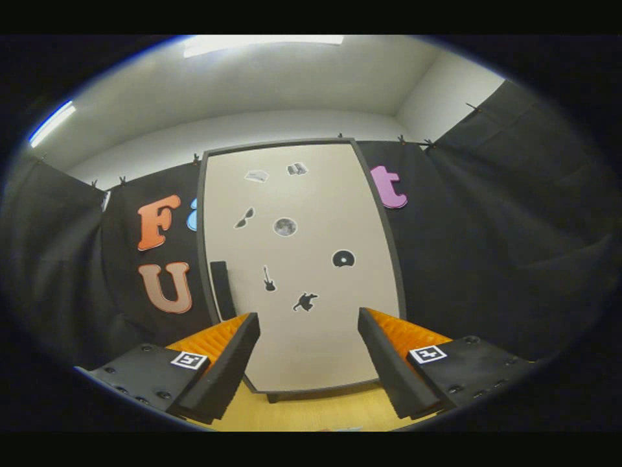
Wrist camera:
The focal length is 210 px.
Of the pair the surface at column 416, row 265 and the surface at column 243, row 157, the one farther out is the surface at column 416, row 265.
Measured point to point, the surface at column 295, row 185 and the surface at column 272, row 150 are 134 millimetres apart.
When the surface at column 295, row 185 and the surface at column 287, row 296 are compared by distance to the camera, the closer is the surface at column 287, row 296.
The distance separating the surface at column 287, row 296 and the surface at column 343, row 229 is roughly 186 millimetres.
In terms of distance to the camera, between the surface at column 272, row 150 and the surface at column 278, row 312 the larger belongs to the surface at column 272, row 150.
